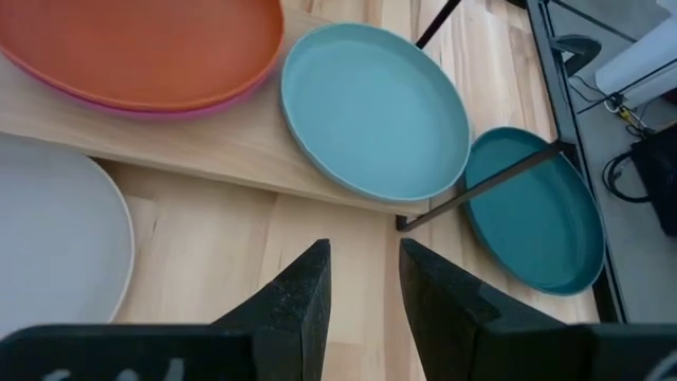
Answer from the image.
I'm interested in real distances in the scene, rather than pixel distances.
Between pixel (316,174) and pixel (243,106), how far is it? Reply in plain English.

Just about 8.1cm.

What distance separates pixel (341,235) from the camera? Reply in plain English.

31.1cm.

Can you measure pixel (218,247) to pixel (193,90)? Reply in plain English.

Looks like 12.0cm.

Report the depth value at pixel (40,155). Reply in plain English.

Depth: 24.7cm.

Tell me the distance between pixel (40,155) and pixel (77,146). Reply in plain English.

It comes to 5.0cm.

Need to know the nearer one: pixel (243,106) or pixel (77,146). Reply in plain English.

Pixel (77,146) sits closer.

